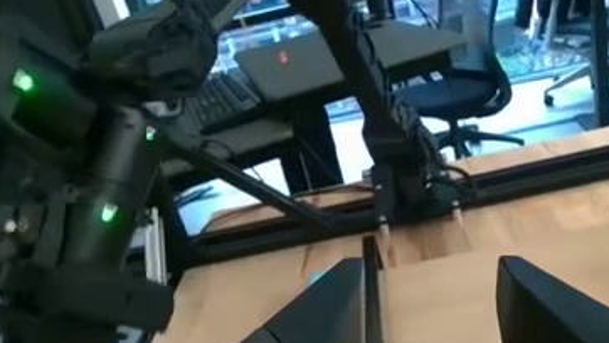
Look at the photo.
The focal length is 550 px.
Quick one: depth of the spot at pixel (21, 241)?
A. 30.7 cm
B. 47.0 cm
A.
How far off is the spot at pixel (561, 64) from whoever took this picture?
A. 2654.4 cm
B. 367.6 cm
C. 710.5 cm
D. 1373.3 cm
B.
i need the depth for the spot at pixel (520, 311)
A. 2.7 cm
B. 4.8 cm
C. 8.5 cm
C.
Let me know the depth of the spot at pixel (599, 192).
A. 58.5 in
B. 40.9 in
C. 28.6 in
C.
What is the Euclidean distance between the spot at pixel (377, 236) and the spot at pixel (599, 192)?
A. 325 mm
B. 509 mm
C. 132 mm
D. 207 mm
A.
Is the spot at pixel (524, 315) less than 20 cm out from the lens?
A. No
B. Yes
B.
